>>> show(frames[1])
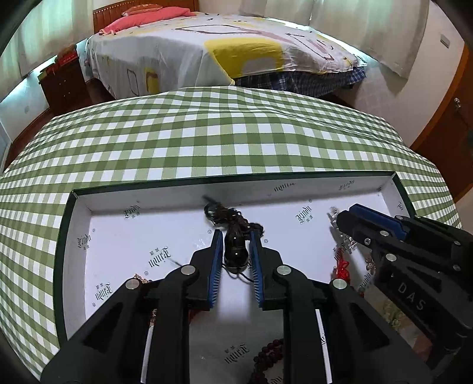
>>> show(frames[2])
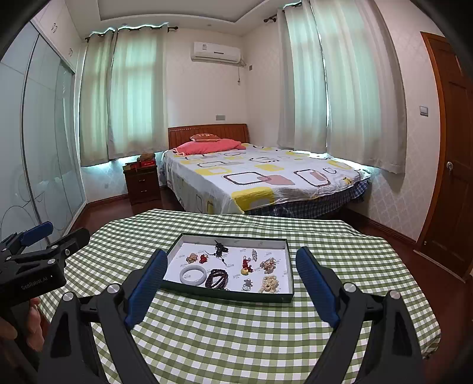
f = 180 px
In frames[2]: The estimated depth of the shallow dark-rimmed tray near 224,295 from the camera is 35.6 centimeters.
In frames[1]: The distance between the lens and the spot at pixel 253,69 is 33.2 centimeters.
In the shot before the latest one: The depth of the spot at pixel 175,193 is 12.8 centimeters.
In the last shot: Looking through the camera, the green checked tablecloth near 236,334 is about 27.9 centimeters away.
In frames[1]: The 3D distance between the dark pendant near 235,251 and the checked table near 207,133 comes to 13.5 centimeters.
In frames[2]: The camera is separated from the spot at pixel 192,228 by 66.3 centimeters.
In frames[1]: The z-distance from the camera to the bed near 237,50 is 27.5 centimeters.
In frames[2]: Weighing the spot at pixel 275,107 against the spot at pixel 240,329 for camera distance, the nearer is the spot at pixel 240,329.
